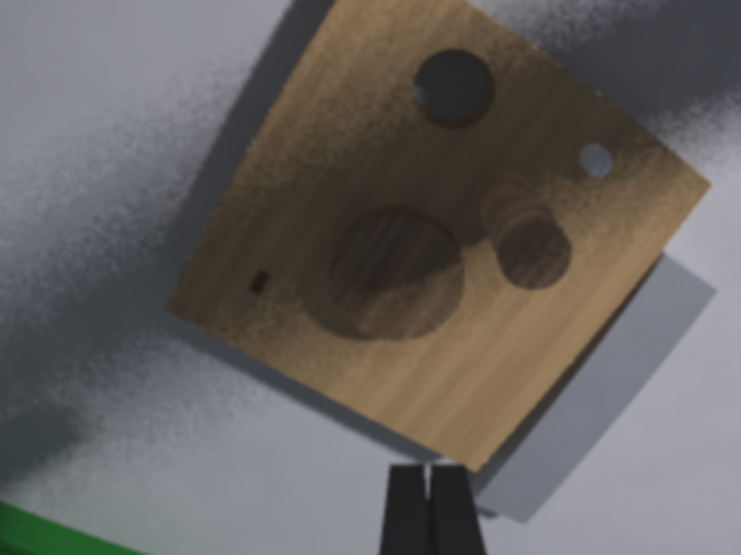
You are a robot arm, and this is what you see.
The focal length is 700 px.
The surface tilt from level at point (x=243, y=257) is 0°.
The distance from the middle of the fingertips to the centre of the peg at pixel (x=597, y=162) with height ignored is 7.8 centimeters.
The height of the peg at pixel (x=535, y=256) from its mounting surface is 5.0 centimeters.
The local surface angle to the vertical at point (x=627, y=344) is 90°.
